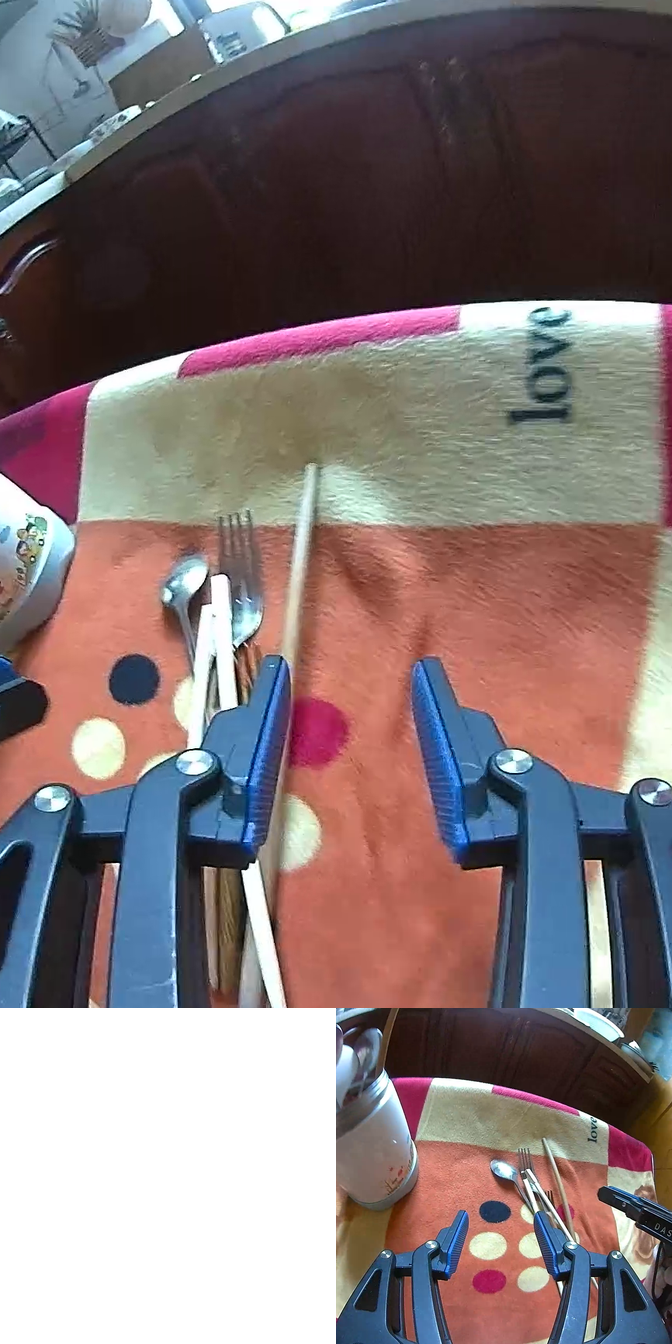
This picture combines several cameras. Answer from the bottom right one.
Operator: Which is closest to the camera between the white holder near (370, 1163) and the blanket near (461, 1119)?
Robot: the white holder
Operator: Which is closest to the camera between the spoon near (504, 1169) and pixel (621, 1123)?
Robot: the spoon near (504, 1169)
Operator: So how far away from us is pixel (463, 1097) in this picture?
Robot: It's roughly 20.6 cm from the lens.
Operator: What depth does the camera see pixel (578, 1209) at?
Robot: Approximately 21.8 cm.
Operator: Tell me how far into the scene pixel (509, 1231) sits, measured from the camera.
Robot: Close to 17.6 cm.
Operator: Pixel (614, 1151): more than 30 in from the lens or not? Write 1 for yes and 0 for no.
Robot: 0
